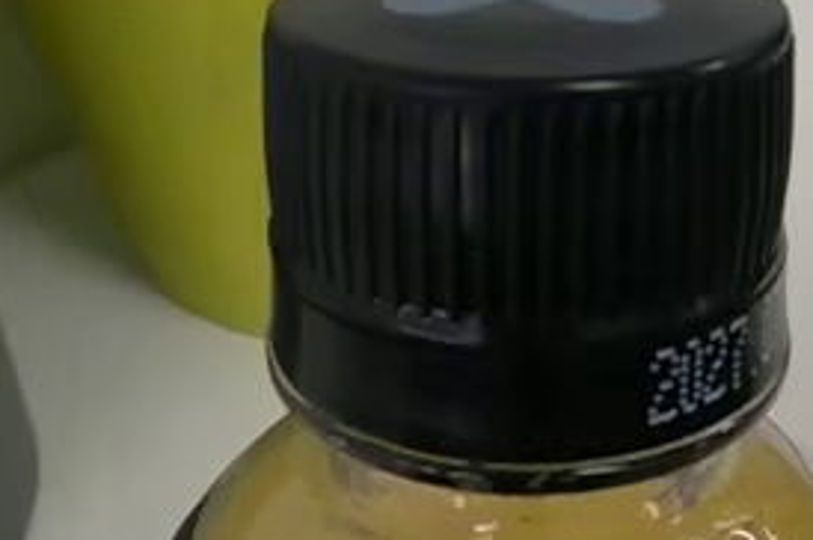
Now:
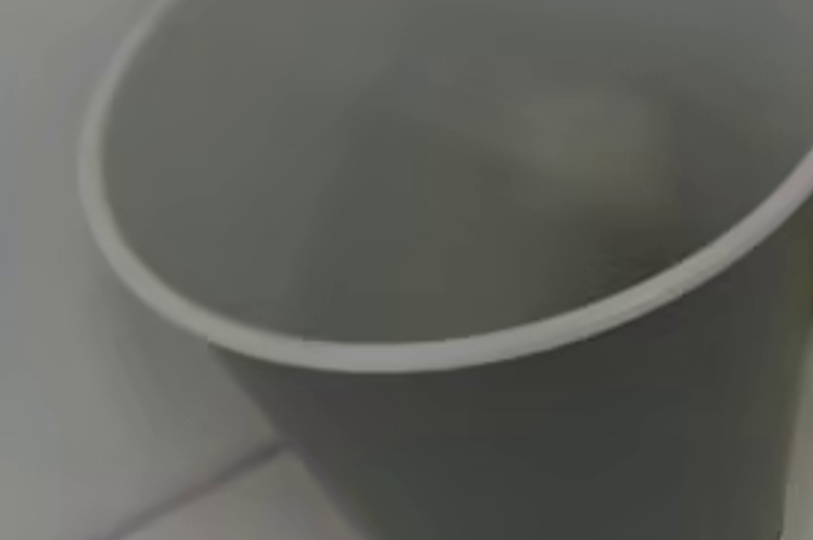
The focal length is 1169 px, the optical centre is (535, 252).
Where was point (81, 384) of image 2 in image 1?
out of view
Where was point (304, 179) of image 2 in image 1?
out of view
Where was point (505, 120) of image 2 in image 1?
out of view
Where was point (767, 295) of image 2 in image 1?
out of view
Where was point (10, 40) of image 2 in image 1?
out of view
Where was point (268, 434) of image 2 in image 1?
out of view
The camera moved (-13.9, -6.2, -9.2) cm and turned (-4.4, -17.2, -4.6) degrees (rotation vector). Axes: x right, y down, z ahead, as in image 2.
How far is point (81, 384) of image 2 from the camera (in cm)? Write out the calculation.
Match in image 1: out of view, so can't triangulate
Depth ≈ 44.2 cm
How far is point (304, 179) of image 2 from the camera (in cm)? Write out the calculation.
Match in image 1: out of view, so can't triangulate
Depth ≈ 38.9 cm
